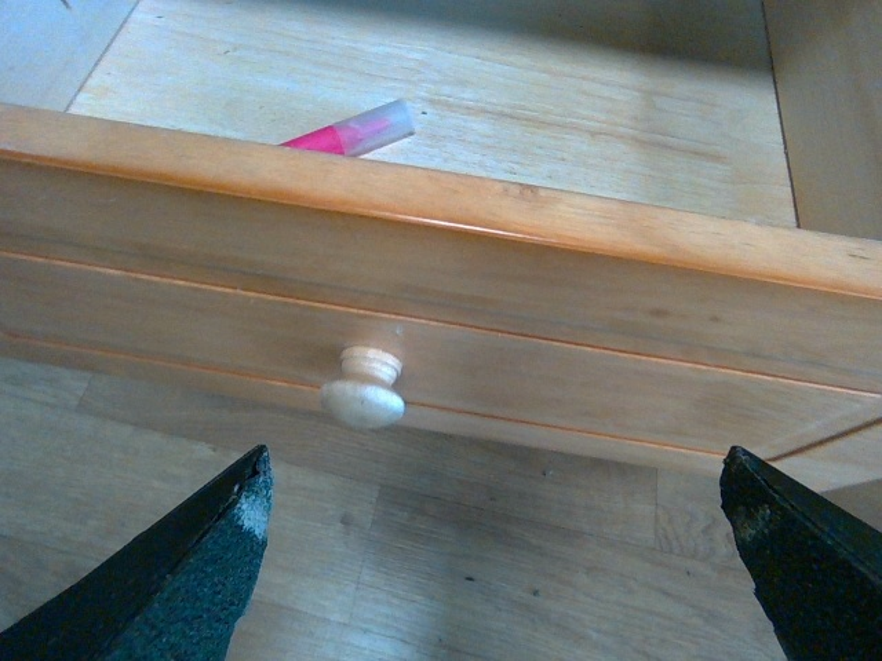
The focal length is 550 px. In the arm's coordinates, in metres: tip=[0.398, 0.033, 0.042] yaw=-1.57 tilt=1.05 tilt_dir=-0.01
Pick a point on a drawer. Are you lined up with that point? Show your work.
Drawer: at (455, 296)
Going straight down, the gripper lands at: (436, 610)
Error right in the image ~ -0.005 m (as if seen from straight overhead; perspective puts the point's pixel right of the landing spot)
Error up in the image ~ 0.039 m
Image right, in the arm's axes = (cos(yaw), sin(yaw)) = (cos(-1.57), sin(-1.57)) = (0.001, -1.000)
Image up, in the arm's axes = (-sin(yaw), cos(yaw)) = (1.000, 0.001)
Move = error right * image right + error up * image up = -0.005 * (0.001, -1.000) + 0.039 * (1.000, 0.001) = (0.039, 0.005) m
Goal = tip + move = (0.398, 0.033) + (0.039, 0.005) = (0.437, 0.038) m
Distance to move = sqrt(0.039**2 + 0.005**2) = 0.039 m
Lined up (within 0.02 m)? 0.039 >= 0.02, so no
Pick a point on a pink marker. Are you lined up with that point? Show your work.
Pink marker: at (353, 134)
Going straight down, the gripper lands at: (436, 610)
Error right in the image ~ -0.048 m
Error up in the image ~ 0.168 m
Image right, in the arm's axes = (cos(yaw), sin(yaw)) = (cos(-1.57), sin(-1.57)) = (0.001, -1.000)
Image up, in the arm's axes = (-sin(yaw), cos(yaw)) = (1.000, 0.001)
Move = error right * image right + error up * image up = -0.048 * (0.001, -1.000) + 0.168 * (1.000, 0.001) = (0.168, 0.048) m
Goal = tip + move = (0.398, 0.033) + (0.168, 0.048) = (0.566, 0.081) m
Distance to move = sqrt(0.168**2 + 0.048**2) = 0.175 m
Lined up (within 0.02 m)? 0.175 >= 0.02, so no
